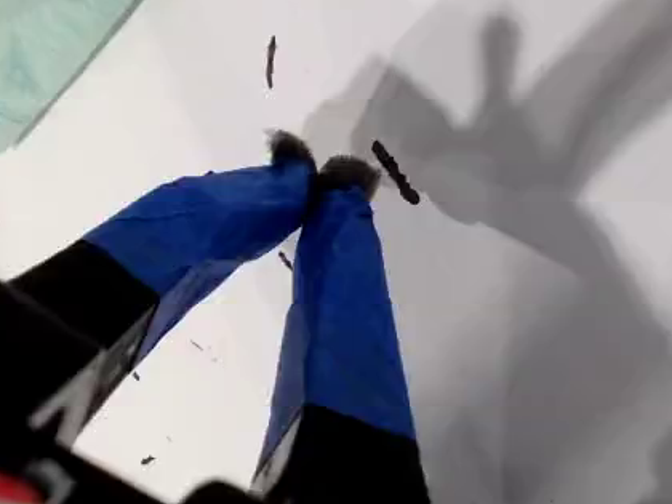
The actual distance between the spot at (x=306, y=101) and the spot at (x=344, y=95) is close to eleven millimetres.
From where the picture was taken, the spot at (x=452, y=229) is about one hundred sixty-one millimetres away.
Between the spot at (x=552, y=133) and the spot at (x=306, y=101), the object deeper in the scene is the spot at (x=306, y=101).
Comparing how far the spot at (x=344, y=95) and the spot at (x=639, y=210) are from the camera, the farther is the spot at (x=344, y=95).
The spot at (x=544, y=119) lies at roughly one hundred forty-four millimetres from the camera.
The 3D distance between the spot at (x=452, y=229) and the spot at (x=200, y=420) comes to one hundred three millimetres.
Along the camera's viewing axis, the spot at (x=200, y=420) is two hundred twenty-four millimetres out.
